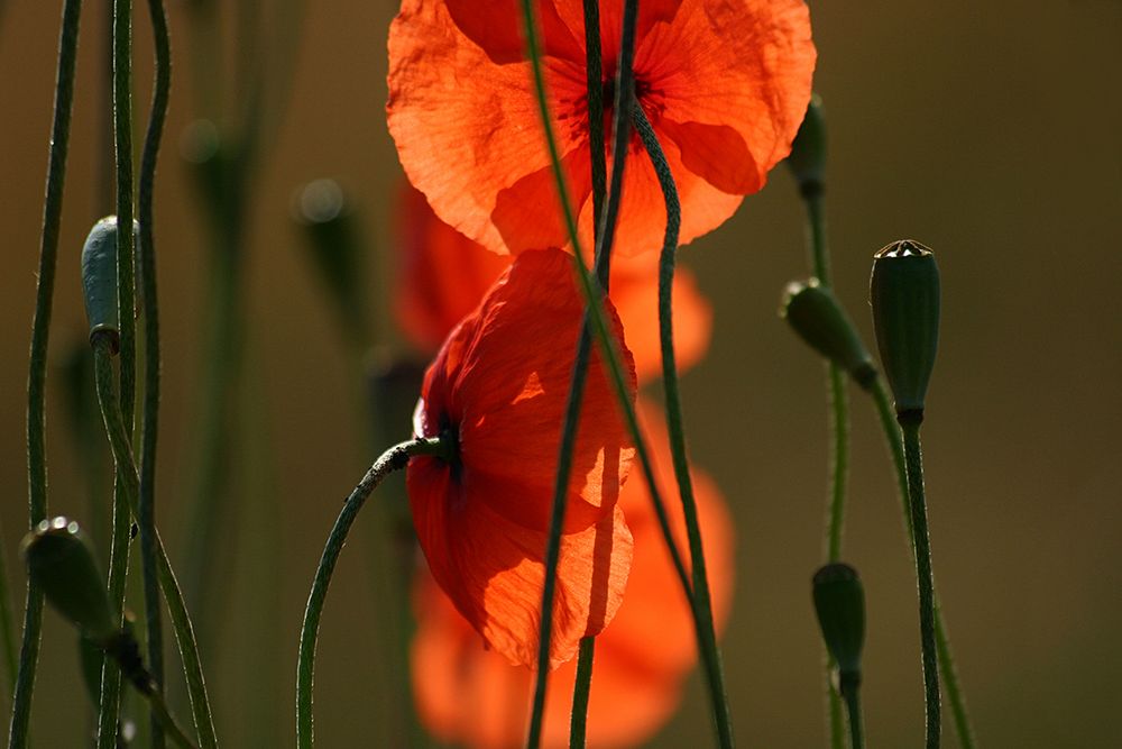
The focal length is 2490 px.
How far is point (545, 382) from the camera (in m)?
0.283
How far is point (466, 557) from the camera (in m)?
0.291
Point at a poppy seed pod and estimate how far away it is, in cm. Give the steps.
Pixel: (907, 320)
Opposite edges: (904, 239), (913, 414)
Size in the image = √((913 - 904)² + (414 - 239)²) = 175 px
Physical size ≈ 1.9 cm
Depth = focal length × physical size / size in the image = 2490 × 1.9 / 175 = 27.0 cm
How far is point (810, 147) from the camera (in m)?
0.316
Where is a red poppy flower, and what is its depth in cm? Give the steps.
Pixel: (521, 465)
Opposite edges: (517, 259), (527, 664)
Size in the image = √((527 - 517)² + (664 - 259)²) = 405 px
Physical size ≈ 4.6 cm
Depth = focal length × physical size / size in the image = 2490 × 4.6 / 405 = 28.3 cm
